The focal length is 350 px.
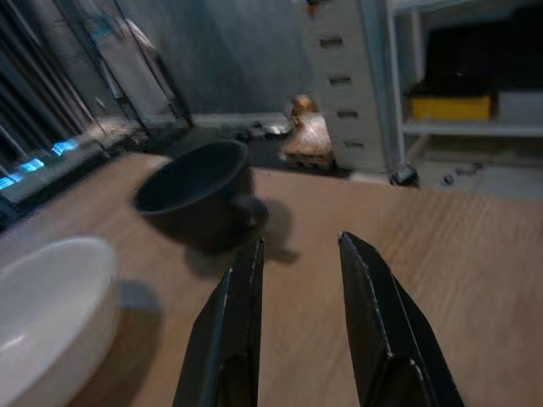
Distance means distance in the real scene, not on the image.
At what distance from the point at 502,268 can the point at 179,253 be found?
10.69 inches

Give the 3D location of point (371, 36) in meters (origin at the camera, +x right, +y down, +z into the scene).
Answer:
(0.309, -0.532, 1.097)

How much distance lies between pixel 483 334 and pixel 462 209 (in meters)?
0.106

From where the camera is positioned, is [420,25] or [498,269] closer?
[498,269]

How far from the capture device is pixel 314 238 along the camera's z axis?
0.962 ft

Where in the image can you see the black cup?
[199,191]

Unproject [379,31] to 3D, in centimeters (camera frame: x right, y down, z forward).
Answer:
(34.4, -56.1, 112.2)

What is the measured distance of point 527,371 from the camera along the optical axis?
17.3cm

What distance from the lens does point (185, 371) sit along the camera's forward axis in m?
0.068

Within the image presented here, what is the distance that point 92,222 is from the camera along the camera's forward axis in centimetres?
48.0

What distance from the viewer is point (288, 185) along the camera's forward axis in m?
0.370

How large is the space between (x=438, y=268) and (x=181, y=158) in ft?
0.876

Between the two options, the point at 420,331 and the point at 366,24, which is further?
the point at 366,24

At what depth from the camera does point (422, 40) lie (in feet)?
4.179

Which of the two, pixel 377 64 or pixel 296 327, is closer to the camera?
pixel 296 327

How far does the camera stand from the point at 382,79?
1192 millimetres

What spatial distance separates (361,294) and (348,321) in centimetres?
1.7

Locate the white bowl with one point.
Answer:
(47,315)

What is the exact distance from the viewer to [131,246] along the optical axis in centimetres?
37.5
